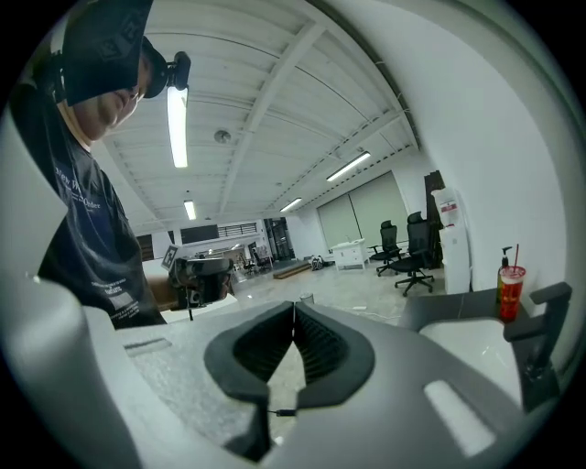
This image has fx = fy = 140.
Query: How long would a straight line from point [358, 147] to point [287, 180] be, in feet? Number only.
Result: 6
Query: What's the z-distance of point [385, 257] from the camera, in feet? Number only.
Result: 8
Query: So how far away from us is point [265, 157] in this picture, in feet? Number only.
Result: 8
